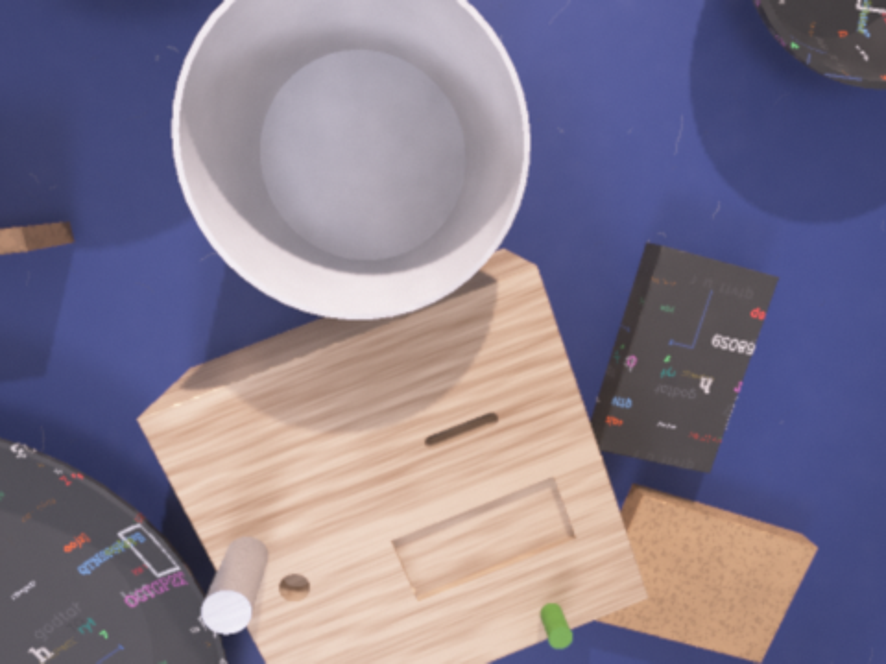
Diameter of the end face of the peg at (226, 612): 1.7 cm
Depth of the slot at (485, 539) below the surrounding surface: 0.4 cm
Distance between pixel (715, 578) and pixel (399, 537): 19.0 cm
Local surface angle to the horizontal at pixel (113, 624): 0°
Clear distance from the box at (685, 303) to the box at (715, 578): 2.1 cm
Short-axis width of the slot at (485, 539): 3.1 cm
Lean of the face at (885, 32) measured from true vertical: 39°
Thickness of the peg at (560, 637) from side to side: 1.0 cm
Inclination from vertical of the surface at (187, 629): 63°
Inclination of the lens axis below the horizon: 76°
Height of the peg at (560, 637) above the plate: 1.6 cm
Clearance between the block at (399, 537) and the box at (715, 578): 1.0 cm
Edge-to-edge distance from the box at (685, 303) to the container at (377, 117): 9.3 cm
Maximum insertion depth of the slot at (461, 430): 1.2 cm
